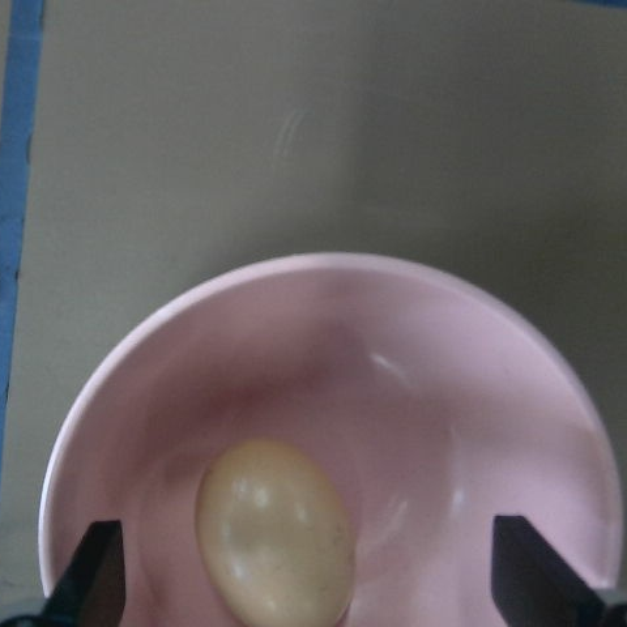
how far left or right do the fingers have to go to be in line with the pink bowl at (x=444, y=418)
Right by 4.4 centimeters
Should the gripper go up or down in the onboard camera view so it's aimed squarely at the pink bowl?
Up
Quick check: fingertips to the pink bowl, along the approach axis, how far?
2.4 centimeters
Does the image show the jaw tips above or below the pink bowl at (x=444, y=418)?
Below
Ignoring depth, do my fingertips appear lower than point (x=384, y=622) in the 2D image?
No
